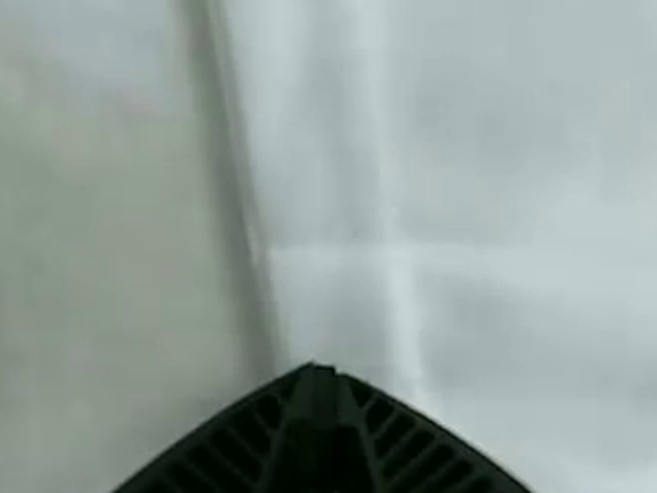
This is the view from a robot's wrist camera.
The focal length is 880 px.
The photo places the spot at <169, 378> at a depth of five inches.
The photo places the spot at <294, 315> at a depth of six inches.
The photo places the spot at <34, 163> at a depth of five inches.
The photo places the spot at <466, 165> at a depth of six inches.
